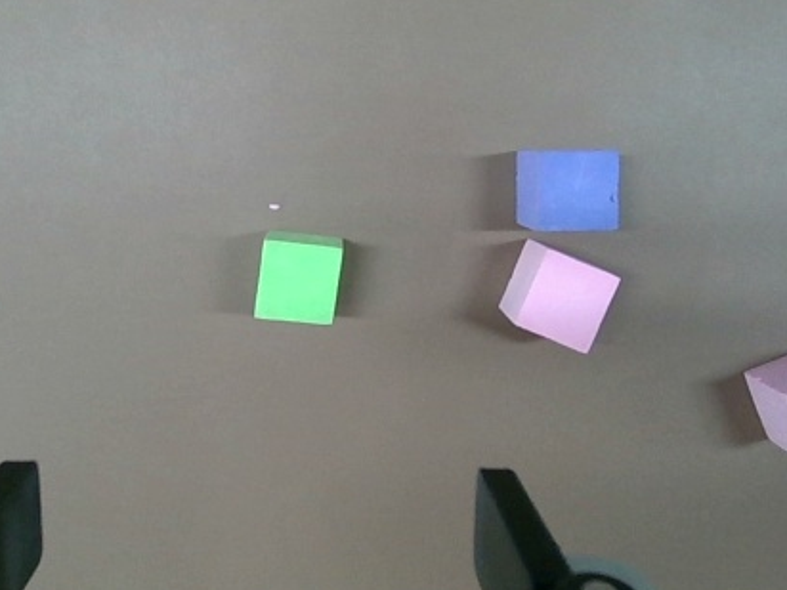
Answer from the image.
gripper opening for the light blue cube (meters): 0.07
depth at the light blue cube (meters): 0.54
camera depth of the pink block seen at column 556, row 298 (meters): 0.55
